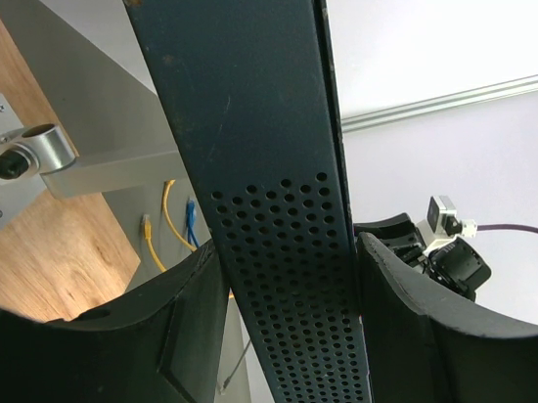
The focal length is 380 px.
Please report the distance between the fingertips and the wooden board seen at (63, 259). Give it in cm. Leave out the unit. 35.7
